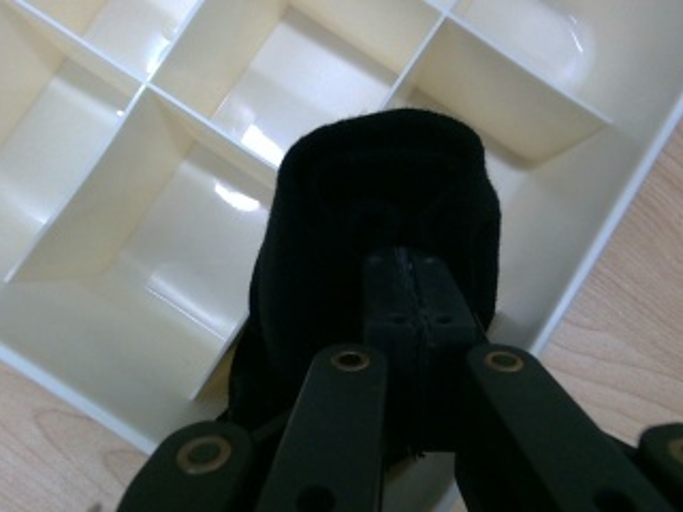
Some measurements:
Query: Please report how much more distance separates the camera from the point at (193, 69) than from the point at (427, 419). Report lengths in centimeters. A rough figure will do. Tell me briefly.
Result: The gap is 6 centimeters.
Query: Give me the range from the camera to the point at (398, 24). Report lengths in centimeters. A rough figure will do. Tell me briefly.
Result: 15 centimeters from the camera.
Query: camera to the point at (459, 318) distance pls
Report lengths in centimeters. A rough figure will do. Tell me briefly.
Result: The depth is 8 centimeters.
